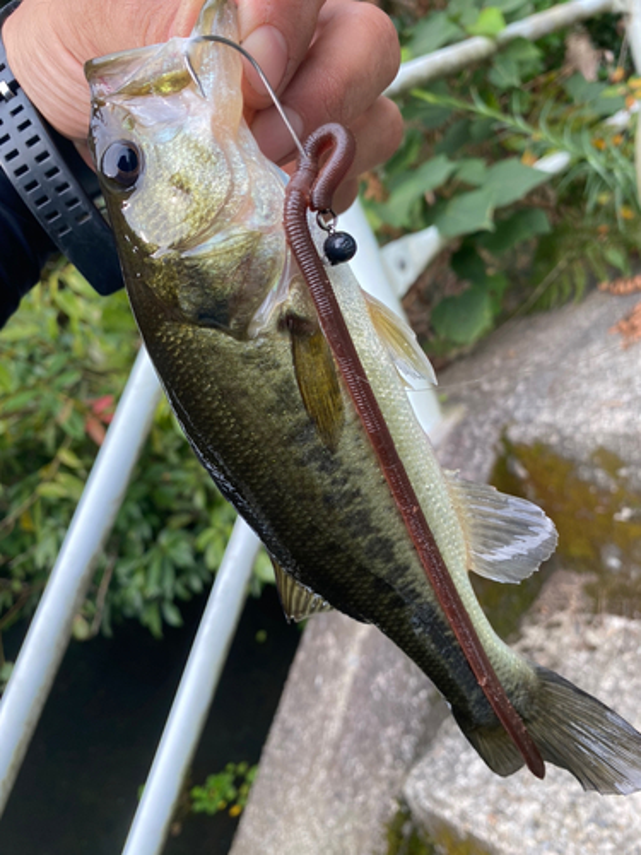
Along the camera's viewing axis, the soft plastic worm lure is 0.23 m out.
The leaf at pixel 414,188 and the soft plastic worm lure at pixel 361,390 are 0.37 m apart.
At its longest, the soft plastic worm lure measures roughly 0.21 m.
